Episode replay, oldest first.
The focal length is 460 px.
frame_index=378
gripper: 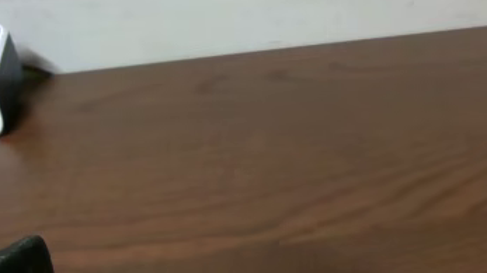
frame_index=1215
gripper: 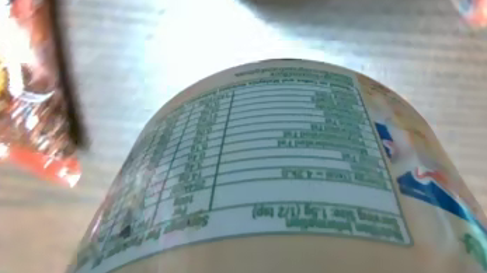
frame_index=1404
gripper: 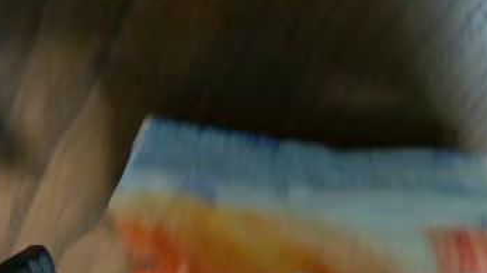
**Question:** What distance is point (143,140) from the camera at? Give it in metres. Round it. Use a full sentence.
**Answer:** Point (143,140) lies at roughly 0.10 m from the camera.

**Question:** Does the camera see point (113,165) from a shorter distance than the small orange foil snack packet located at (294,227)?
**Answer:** No.

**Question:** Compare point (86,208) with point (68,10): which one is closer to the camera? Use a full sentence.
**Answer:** Checking point (86,208) against point (68,10), the one with less depth is point (68,10).

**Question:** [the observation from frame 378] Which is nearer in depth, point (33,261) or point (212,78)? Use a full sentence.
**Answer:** Of point (33,261) and point (212,78), the one in front from the camera's view is point (33,261).

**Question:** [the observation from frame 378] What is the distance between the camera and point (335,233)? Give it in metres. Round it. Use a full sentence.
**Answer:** The distance between the lens and point (335,233) is 0.32 m.

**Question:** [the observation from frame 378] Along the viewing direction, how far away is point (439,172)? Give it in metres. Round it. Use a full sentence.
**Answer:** Point (439,172) appears at a camera distance of 0.36 m.

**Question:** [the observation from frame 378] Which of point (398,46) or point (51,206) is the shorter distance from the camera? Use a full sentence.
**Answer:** Of point (398,46) and point (51,206), nearest the camera position is point (51,206).

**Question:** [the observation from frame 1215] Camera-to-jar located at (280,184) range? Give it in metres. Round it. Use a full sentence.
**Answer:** Relative to the camera, the jar located at (280,184) sits at a depth of 0.06 m.

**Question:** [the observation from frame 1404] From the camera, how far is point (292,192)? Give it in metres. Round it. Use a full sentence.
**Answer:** Along the camera's viewing axis, point (292,192) is 0.09 m out.

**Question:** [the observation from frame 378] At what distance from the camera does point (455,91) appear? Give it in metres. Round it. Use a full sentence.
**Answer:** The camera is separated from point (455,91) by 0.47 m.

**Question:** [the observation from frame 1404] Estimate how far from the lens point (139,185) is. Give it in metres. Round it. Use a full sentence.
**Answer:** The camera sees point (139,185) at a depth of 0.09 m.

